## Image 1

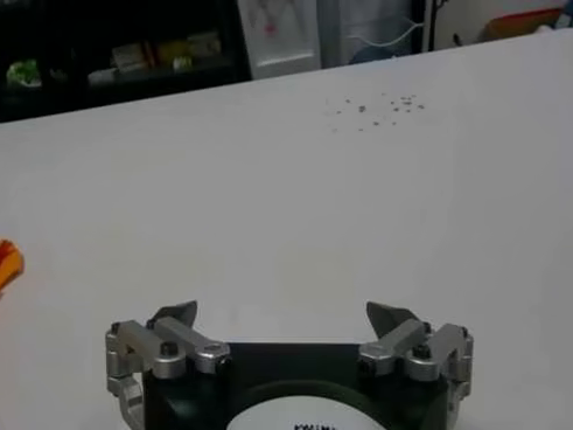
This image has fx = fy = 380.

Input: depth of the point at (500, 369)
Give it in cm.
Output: About 23.0 cm.
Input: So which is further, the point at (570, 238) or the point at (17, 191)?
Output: My answer is the point at (17, 191).
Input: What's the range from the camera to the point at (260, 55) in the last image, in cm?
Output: Looks like 158.7 cm.
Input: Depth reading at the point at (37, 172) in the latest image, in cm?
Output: Depth: 49.7 cm.
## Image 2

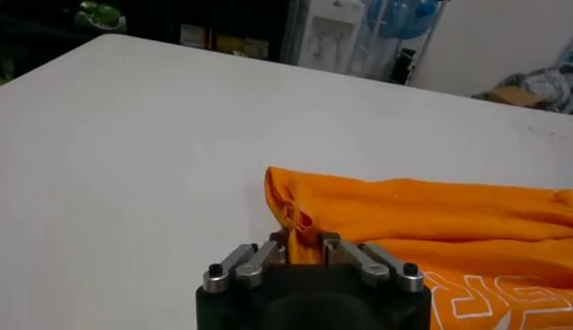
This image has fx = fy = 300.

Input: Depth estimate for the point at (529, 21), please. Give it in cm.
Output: The camera is 204.3 cm from the point at (529, 21).
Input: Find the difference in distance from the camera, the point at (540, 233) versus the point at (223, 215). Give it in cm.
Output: 5.2 cm more distance.
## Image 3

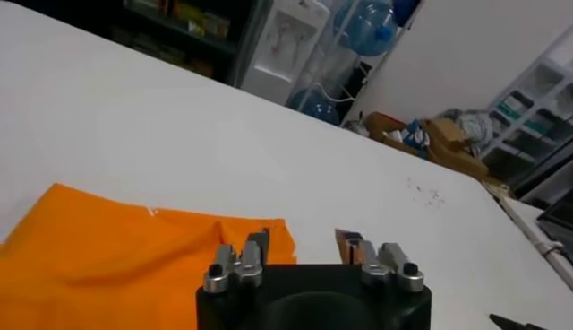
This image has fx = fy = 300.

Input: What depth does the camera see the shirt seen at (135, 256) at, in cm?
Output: About 27.4 cm from the camera.
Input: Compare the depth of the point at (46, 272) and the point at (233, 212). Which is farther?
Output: It's the point at (233, 212).
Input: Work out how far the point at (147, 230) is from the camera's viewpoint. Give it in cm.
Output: Roughly 30.2 cm from the viewpoint.
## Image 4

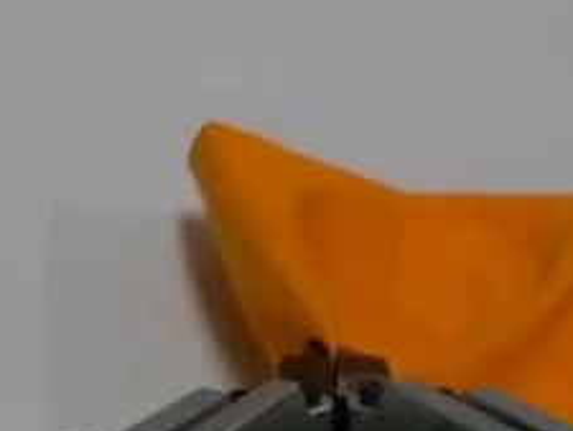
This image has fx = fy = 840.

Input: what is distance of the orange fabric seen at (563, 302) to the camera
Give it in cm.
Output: Roughly 30.2 cm.
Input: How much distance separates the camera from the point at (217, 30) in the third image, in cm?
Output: 169.5 cm from the camera.
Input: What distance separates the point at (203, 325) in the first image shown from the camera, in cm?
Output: Approximately 28.0 cm.
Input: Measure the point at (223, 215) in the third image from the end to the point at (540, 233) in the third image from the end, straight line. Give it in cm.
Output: It's about 29.9 cm.
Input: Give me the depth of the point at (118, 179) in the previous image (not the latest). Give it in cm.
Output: That's 33.8 cm.
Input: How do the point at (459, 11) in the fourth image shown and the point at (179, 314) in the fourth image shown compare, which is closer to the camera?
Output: The point at (179, 314) in the fourth image shown is closer to the camera.
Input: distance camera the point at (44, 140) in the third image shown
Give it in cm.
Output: Roughly 33.2 cm from the viewpoint.
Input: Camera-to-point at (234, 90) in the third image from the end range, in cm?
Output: Close to 42.2 cm.
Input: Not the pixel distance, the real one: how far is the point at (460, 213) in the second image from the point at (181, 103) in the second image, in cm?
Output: About 33.0 cm.
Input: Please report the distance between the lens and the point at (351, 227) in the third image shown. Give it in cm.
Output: 46.4 cm or so.
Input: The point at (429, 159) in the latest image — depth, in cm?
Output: It's roughly 36.7 cm from the lens.
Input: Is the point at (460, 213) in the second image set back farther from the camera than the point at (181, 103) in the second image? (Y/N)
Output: N
